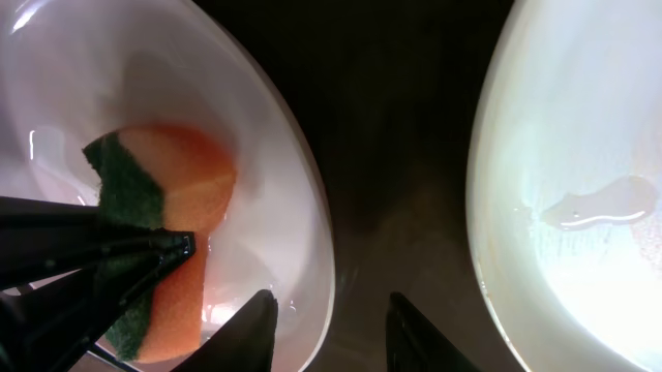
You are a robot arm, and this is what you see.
> How far the fingers are from the sponge at pixel (x=163, y=168)? [m]
Distance is 0.069 m.
